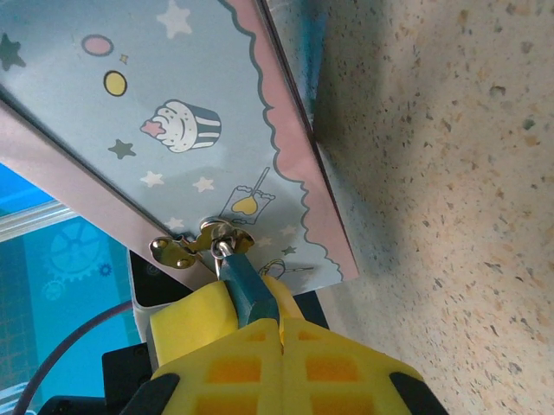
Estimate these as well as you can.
Input: How much distance separates the camera from the tin at x=130, y=95 in inches? Digits only.
Output: 3.2
Input: Say the depth of the surface at x=299, y=282. Answer in inches. Digits only.
Output: 6.4
Input: What is the direct line distance between the tin at x=130, y=95 and the gold clasp at x=195, y=244 in inches? Digits only.
Output: 2.3
Input: I'd like the distance from the camera to the surface at x=412, y=77. Answer in inches. Digits only.
Output: 4.2
Input: Compare the depth of the padlock at x=245, y=285 and the gold clasp at x=195, y=244; which is closer to the camera?
Output: padlock
Input: I'd like the distance from the camera to the surface at x=485, y=22. Answer in inches. Digits only.
Output: 2.9
Input: For this image, determine the depth of the surface at x=203, y=110. Answer in inches. Digits only.
Output: 3.4
